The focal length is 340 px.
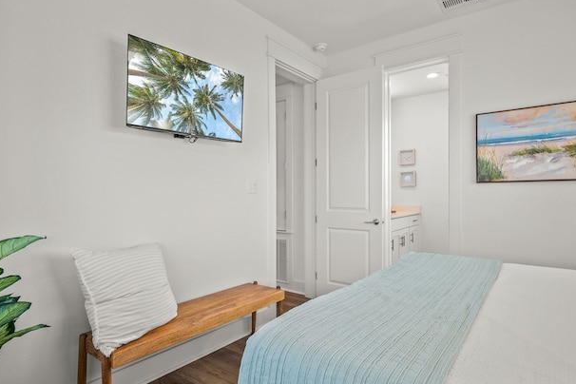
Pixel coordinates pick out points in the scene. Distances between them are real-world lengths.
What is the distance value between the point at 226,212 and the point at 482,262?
1.81 meters

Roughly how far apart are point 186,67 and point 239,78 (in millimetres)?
488

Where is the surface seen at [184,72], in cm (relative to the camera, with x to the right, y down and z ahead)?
(-64, -74, 210)

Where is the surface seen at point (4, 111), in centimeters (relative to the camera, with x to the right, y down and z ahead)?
(-129, -37, 155)

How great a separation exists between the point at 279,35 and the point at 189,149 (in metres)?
1.57

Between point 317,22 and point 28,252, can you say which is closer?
point 28,252

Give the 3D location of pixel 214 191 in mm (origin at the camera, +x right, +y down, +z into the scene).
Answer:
(-553, -4, 2552)

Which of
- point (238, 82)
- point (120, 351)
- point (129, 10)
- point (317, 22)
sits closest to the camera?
point (120, 351)

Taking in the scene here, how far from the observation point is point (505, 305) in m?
1.40

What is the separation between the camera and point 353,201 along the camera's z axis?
3.45 metres

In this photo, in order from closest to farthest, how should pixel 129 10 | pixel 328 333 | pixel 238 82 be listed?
pixel 328 333, pixel 129 10, pixel 238 82

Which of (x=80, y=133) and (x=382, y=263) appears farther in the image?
(x=382, y=263)

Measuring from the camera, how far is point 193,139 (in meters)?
2.36

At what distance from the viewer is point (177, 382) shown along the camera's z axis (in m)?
2.12

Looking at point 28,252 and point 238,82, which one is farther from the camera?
point 238,82

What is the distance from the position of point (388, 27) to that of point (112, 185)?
2.75 m

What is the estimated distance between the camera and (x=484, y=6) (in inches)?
111

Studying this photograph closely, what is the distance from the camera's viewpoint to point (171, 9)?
2.28 m

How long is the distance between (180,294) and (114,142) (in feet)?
3.51

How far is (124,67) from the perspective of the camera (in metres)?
2.01

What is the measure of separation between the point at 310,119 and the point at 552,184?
2288mm

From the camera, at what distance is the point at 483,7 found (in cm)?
284

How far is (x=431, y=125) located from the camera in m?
4.89
